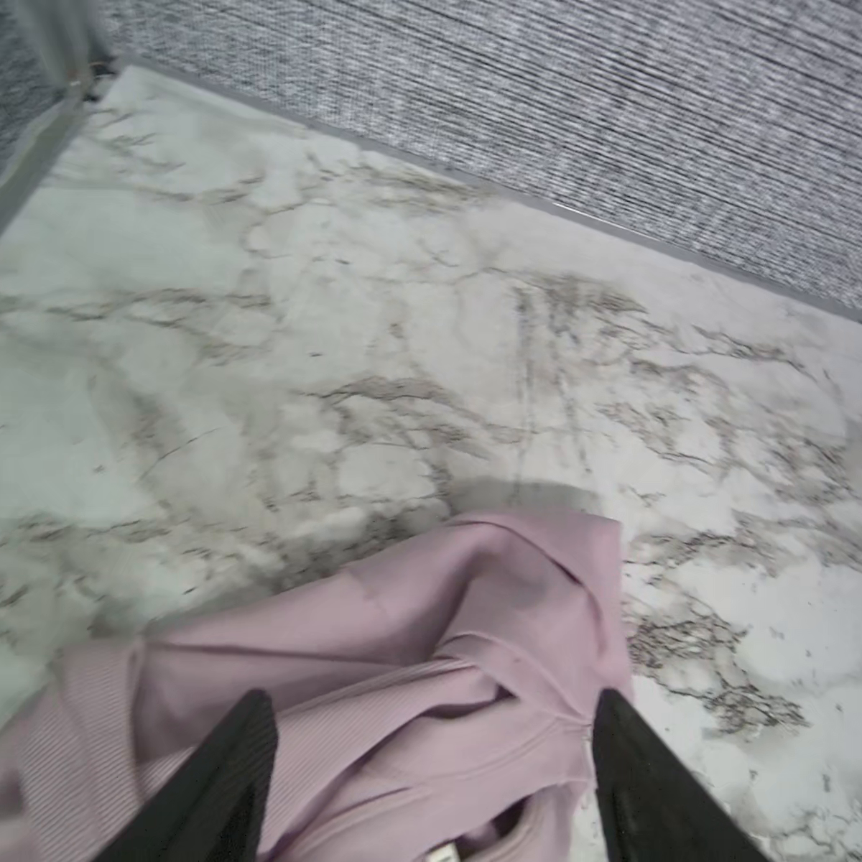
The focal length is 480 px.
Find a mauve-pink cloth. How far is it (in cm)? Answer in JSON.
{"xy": [434, 666], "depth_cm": 21.2}
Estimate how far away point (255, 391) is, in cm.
29.0
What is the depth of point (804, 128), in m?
0.350
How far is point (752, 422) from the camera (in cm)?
36.1
